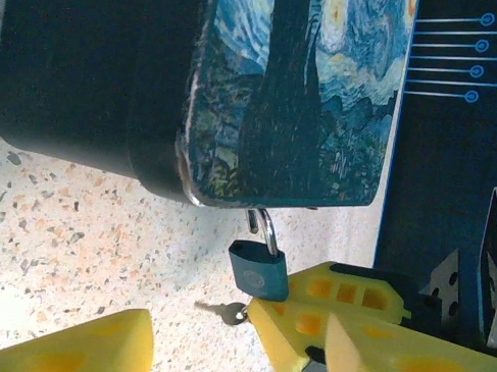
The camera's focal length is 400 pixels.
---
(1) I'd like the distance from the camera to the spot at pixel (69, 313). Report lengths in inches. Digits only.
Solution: 5.8
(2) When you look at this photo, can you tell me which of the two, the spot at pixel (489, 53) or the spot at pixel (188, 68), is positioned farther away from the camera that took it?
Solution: spot at pixel (489, 53)
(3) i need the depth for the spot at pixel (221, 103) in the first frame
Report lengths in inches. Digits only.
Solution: 3.1
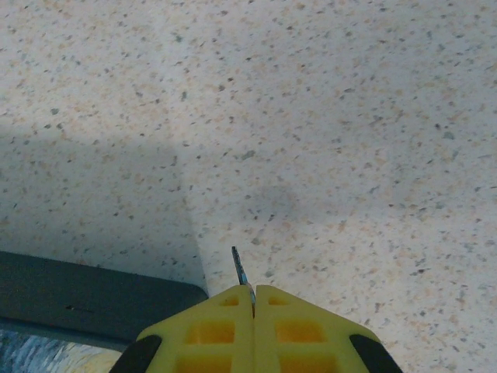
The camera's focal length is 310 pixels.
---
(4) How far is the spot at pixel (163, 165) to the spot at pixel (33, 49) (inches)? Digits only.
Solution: 3.9
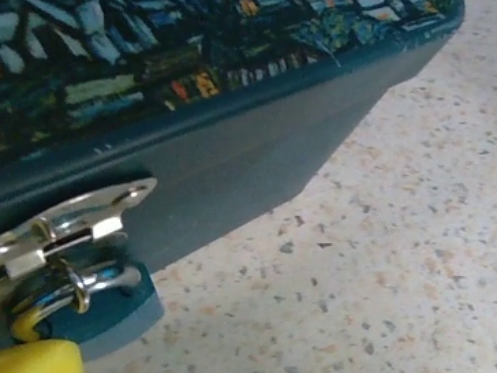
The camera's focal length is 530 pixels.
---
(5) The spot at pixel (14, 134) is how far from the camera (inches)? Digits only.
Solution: 2.2
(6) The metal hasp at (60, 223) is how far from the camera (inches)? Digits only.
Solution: 2.6
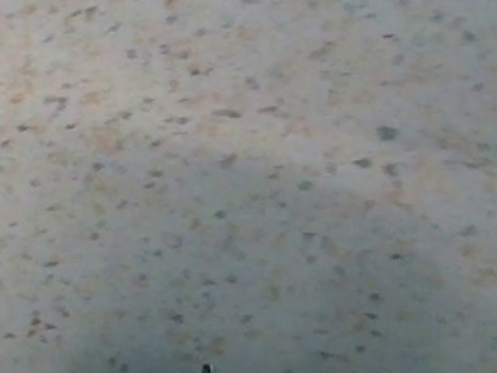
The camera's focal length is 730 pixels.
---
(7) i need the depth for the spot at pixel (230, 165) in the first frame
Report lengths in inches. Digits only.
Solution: 3.4
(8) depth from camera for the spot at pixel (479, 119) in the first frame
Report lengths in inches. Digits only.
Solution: 23.9
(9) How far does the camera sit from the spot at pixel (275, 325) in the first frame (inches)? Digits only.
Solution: 6.7
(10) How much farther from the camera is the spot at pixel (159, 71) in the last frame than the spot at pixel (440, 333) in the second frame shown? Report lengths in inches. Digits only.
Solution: 1.5
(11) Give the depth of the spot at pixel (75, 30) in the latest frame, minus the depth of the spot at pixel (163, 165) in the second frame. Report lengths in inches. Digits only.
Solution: 1.2
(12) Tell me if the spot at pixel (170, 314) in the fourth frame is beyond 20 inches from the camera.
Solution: No.
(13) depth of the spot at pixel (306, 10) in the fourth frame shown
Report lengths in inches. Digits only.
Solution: 7.1
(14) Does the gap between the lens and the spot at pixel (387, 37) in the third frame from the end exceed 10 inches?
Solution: No.
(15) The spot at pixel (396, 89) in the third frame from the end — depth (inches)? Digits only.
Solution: 6.1
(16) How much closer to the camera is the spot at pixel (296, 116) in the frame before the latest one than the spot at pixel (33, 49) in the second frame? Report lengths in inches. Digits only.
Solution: 3.3
